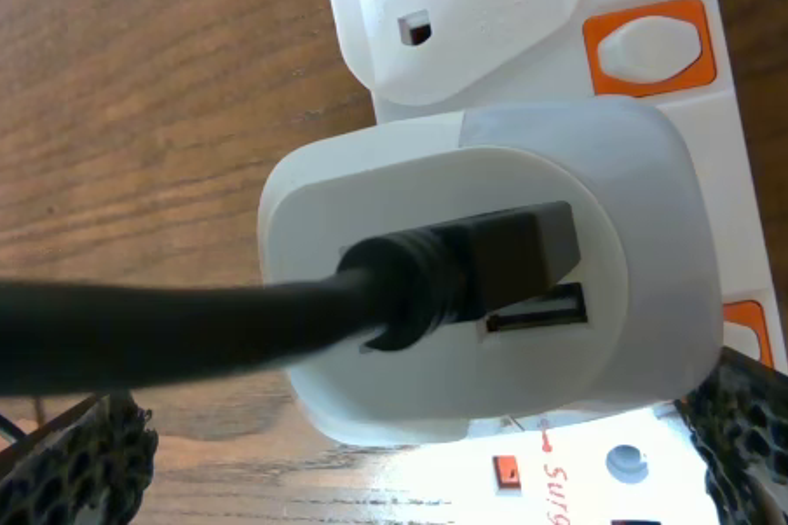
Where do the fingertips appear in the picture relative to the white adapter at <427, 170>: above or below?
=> below
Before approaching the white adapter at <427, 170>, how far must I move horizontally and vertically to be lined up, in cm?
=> 0 to the right, 4 up
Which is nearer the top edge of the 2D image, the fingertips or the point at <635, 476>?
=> the fingertips
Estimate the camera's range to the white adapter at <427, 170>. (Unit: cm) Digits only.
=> 8
